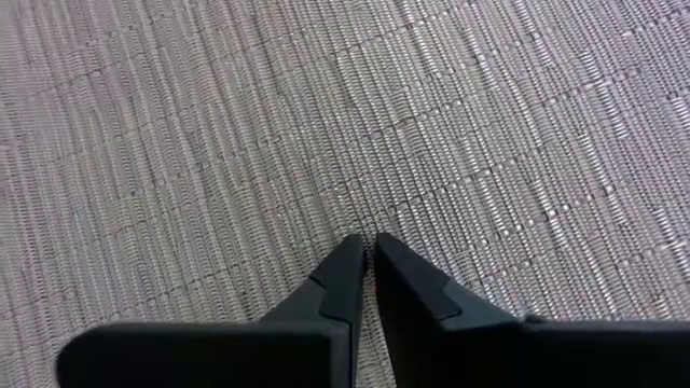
The spot at (39, 31) to the spot at (107, 153), how far, in centimetres? ~5.0 cm
More than 26 cm between the camera and the spot at (424, 25)? no
Measure the straight-line distance from the spot at (221, 210) to the spot at (498, 289). (in centimetres) ~8.9 cm
What is the depth value of the spot at (498, 289), in centimetres? ~10.5 cm
